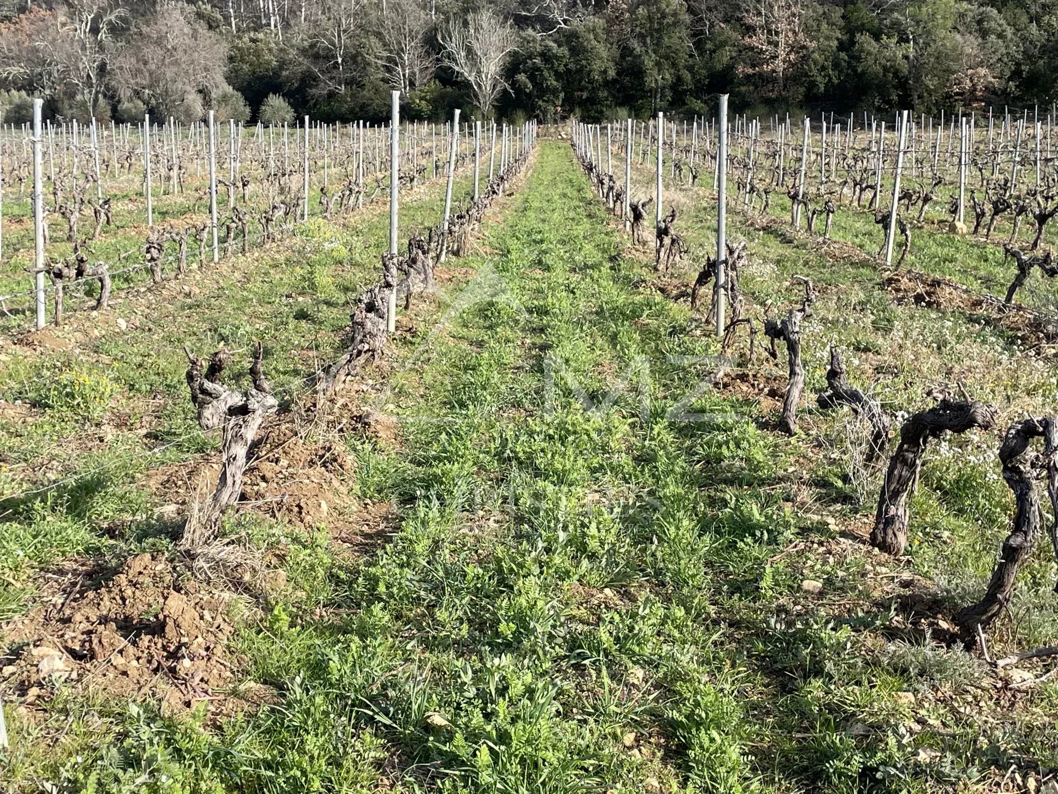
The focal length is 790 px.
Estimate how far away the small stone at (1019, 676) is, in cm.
346.1
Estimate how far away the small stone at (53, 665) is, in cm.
332.4
